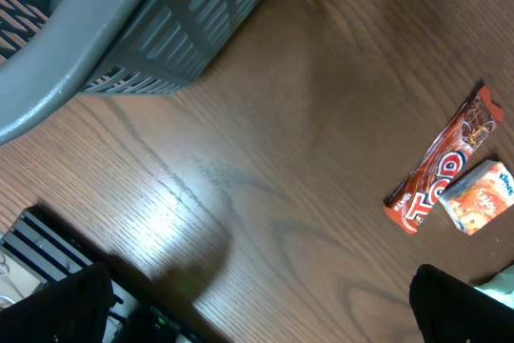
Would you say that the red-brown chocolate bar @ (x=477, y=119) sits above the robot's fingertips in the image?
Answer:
yes
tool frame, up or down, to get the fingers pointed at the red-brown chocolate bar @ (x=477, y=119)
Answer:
down
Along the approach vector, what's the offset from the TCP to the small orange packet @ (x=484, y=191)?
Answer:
8.7 in
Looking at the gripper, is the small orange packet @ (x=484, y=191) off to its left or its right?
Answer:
right
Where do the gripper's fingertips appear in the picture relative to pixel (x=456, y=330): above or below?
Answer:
above
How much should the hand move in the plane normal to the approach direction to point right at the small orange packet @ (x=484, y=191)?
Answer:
right 9.6 in, then down 3.7 in
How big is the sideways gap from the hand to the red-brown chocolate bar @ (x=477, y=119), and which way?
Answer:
right 9.4 in
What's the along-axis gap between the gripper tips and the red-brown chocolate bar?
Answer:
10.1 in
